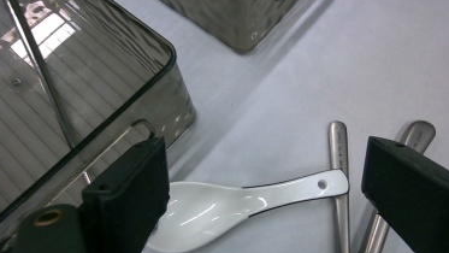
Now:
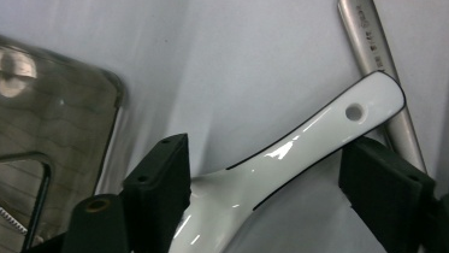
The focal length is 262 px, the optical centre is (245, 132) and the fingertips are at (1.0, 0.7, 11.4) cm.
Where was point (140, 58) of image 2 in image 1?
[212, 106]
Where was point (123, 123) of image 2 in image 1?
[184, 137]
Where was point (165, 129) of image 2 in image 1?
[209, 152]
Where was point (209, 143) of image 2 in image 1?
[233, 170]
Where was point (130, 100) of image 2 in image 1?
[195, 126]
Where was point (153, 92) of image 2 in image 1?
[211, 127]
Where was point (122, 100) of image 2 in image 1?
[191, 125]
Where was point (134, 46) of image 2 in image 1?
[211, 98]
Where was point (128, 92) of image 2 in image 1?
[196, 121]
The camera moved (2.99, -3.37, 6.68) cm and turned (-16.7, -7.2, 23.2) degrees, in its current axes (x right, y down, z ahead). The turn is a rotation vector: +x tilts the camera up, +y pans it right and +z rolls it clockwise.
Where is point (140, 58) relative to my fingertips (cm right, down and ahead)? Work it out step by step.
Match in image 1: (212, 106)
Lens distortion: small
Without the rotation = (212, 106) rotated by (16.7, 7.2, -23.2) degrees = (219, 37)
Parallax in x = 219 - 140 = 79 px
Pixels from centre = 219 - 245 = -26 px
Depth = (focal length · move right - pixels from centre · move ahead) / parallax = (262 · 2.99 - (-26) · 6.68) / 79 = (783.38 - (-173.68)) / 79 = 957.06 / 79 = 12.1 cm
Right of the camera = (x - centre x) · depth / focal length = (140 - 245) · 12.1 / 262 = -4.8 cm
Down from the camera = (y - centre y) · depth / focal length = (58 - 132) · 12.1 / 262 = -3.4 cm
From the fingertips = (right, down, depth) - fingertips = (-4.8, -3.4, 12.1) - (1.0, 0.7, 11.4) = (-5.8, -4.1, 0.7) cm
Is that point where the fingertips would close? no
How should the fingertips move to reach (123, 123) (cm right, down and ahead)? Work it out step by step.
Match in image 1: (184, 137)
Lens distortion: small
Without the rotation = (184, 137) rotated by (16.7, 7.2, -23.2) degrees = (208, 79)
Parallax in x = 208 - 123 = 85 px
Pixels from centre = 208 - 245 = -37 px
Depth = (focal length · move right - pixels from centre · move ahead) / parallax = (262 · 2.99 - (-37) · 6.68) / 85 = (783.38 - (-247.16)) / 85 = 1030.54 / 85 = 12.1 cm
Right of the camera = (x - centre x) · depth / focal length = (123 - 245) · 12.1 / 262 = -5.6 cm
Down from the camera = (y - centre y) · depth / focal length = (123 - 132) · 12.1 / 262 = -0.4 cm
From the fingertips = (right, down, depth) - fingertips = (-5.6, -0.4, 12.1) - (1.0, 0.7, 11.4) = (-6.6, -1.1, 0.7) cm
Is that point where the fingertips would close? no
